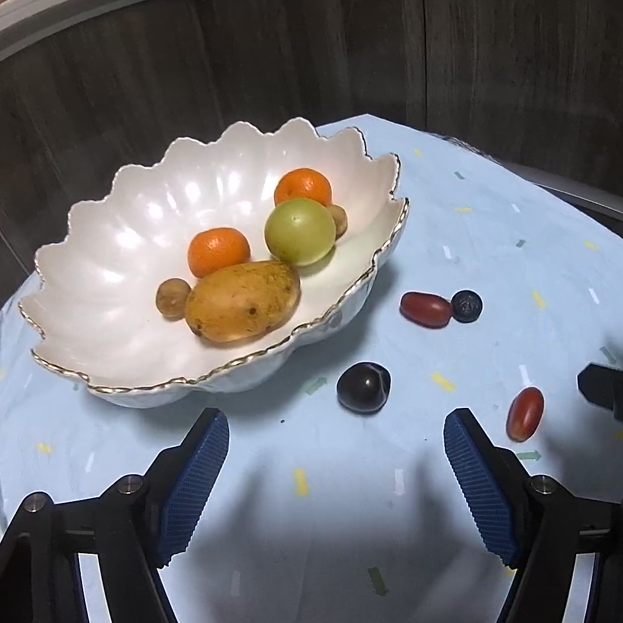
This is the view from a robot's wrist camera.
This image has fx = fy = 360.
Nudging the bowl at x=106, y=284 so it sits further from the image's vertical centre line means moving it which way, right or left? left
Seen from the camera, is the motion left or right when the hand shifts sideways from where the plum at x=364, y=387 is to where the mango at x=242, y=302 is? left
If the photo is trimmed a little at a time from the bottom, which of the grape tomato at x=525, y=414 or the mango at x=242, y=302 gets cut off first? the grape tomato
